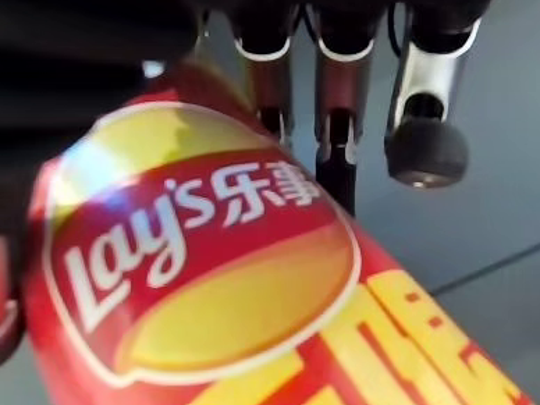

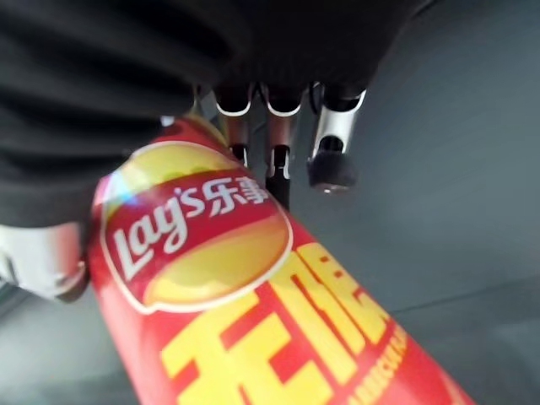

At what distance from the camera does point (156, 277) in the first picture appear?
Looks like 7.3 centimeters.

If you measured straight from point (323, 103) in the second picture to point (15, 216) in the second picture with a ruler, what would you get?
approx 10.7 centimeters

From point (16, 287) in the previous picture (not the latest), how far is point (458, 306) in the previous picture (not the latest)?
About 20.2 centimeters, straight-line.

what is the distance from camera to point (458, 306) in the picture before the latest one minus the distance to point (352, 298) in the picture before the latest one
Roughly 15.2 centimeters farther from the camera.

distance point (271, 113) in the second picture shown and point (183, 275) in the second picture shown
The distance is about 9.3 centimeters.

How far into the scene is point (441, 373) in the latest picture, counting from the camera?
The depth is 6.5 centimeters.

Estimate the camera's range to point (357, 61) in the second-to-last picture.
It's roughly 12.6 centimeters from the lens.

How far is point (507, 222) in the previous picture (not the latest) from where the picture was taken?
I'd say 22.8 centimeters.

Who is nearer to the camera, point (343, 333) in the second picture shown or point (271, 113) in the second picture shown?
Point (343, 333) in the second picture shown.

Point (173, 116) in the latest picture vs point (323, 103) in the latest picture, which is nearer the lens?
That would be point (173, 116) in the latest picture.

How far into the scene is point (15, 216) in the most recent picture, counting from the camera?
Roughly 6.2 centimeters from the viewpoint.

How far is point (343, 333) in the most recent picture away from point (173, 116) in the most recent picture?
roughly 6.4 centimeters

